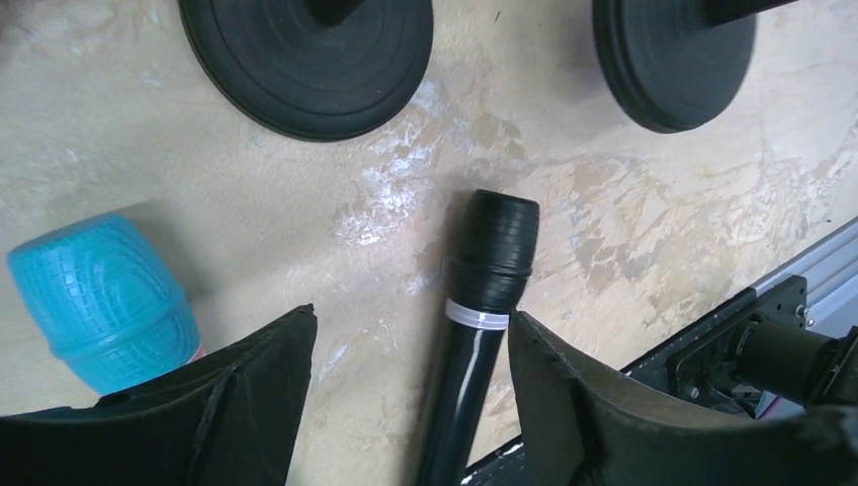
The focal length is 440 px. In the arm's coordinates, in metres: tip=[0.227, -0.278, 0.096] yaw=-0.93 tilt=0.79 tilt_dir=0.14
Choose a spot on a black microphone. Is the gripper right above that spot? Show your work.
Black microphone: pixel (478, 322)
Spot straight below the gripper: (344, 267)
Gap right in the picture ≈ 0.060 m
Gap up in the picture ≈ -0.028 m
Picture right, in the arm's axes = (cos(yaw), sin(yaw)) = (cos(-0.93), sin(-0.93)) = (0.598, -0.802)
Picture up, in the arm's axes = (-sin(yaw), cos(yaw)) = (0.802, 0.598)
Move = gap right × picture right + gap up × picture up = 0.060 × (0.598, -0.802) + (-0.028) × (0.802, 0.598) = (0.013, -0.065) m
New position = tip + move = (0.227, -0.278) + (0.013, -0.065) = (0.240, -0.343) m
Length of the move = √(0.013² + (-0.065)²) = 0.066 m
Lined up (within 0.02 m)? 0.066 ≥ 0.02, so no
